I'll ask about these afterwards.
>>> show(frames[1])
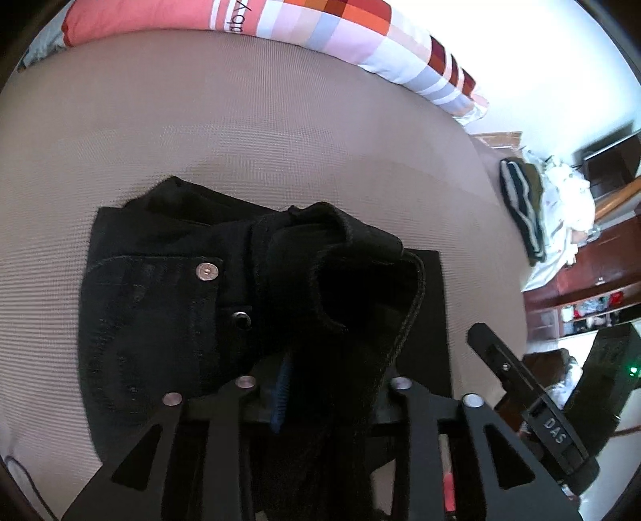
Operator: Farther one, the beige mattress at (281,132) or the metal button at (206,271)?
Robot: the beige mattress
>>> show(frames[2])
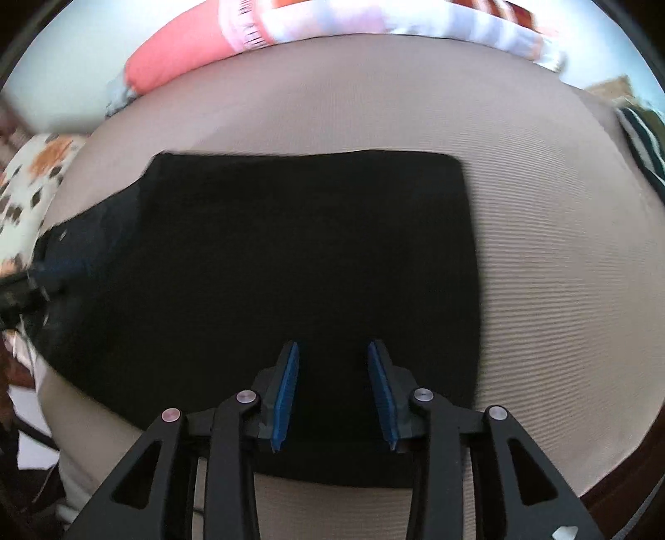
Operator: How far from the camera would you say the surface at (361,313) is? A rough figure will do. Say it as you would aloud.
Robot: one hundred thirty millimetres
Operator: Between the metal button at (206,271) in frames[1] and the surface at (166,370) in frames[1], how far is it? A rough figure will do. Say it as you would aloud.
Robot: fifty-six millimetres
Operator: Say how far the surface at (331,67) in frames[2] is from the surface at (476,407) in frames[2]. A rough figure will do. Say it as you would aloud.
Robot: three hundred seventy millimetres
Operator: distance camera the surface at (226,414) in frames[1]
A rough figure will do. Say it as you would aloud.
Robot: sixty-three millimetres
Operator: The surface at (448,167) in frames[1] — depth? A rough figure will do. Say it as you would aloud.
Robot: three hundred seventy millimetres
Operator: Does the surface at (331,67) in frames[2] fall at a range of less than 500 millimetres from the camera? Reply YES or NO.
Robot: YES
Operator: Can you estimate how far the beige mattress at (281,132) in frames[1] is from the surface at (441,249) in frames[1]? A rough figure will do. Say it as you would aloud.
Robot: two hundred thirty-five millimetres
